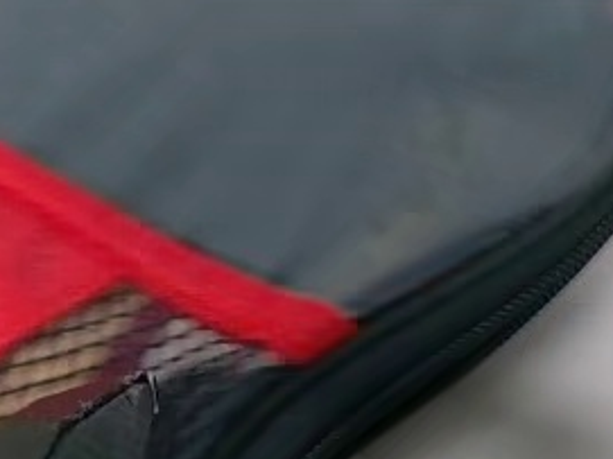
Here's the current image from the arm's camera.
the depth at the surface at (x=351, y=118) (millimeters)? ~180 millimeters.
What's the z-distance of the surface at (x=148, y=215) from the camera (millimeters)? ~177 millimeters.
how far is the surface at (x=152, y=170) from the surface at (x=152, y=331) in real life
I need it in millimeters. ~40 millimeters.
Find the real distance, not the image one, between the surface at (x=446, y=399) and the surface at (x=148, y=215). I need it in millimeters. ~68 millimeters.
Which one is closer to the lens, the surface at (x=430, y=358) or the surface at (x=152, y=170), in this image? The surface at (x=430, y=358).
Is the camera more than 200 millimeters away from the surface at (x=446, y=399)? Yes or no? No.
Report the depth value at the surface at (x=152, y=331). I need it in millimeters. ~157 millimeters.
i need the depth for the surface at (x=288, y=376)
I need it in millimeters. ~148 millimeters.
